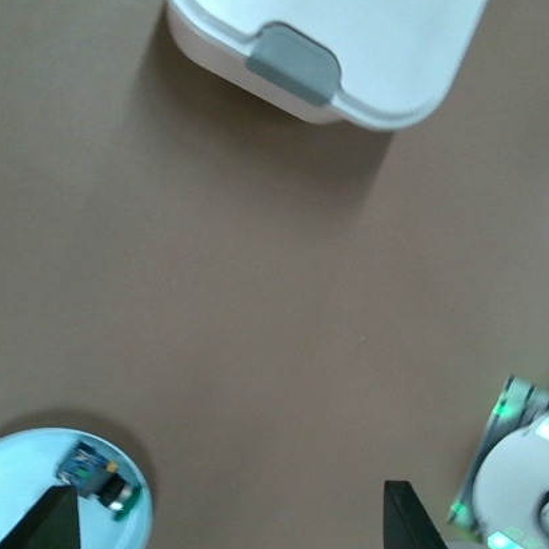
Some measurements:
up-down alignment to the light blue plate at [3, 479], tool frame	down by 13.0 centimetres
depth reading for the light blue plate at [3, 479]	47.0 centimetres
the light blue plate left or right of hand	left
